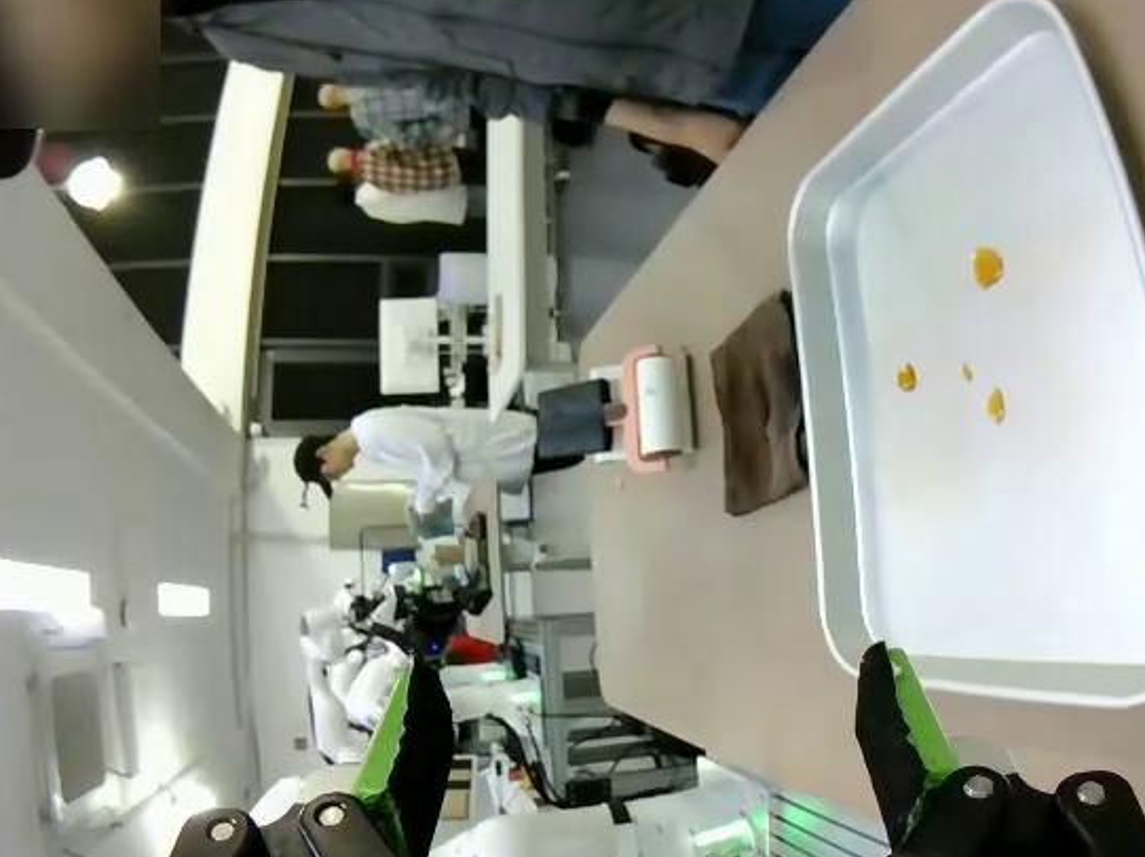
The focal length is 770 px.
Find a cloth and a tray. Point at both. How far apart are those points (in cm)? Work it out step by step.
Cloth: pixel (755, 364), depth ≈ 66.1 cm
Tray: pixel (1017, 551), depth ≈ 37.5 cm
Difference across the image ≈ 15.9 cm
Depth difference = 66.1 − 37.5 = 28.6 cm
Total distance = √(difference across the image² + depth difference²) = √(15.9² + 28.6²) = 32.7 cm
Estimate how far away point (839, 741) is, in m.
0.54
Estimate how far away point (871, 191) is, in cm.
50.1
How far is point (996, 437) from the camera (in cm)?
39.3
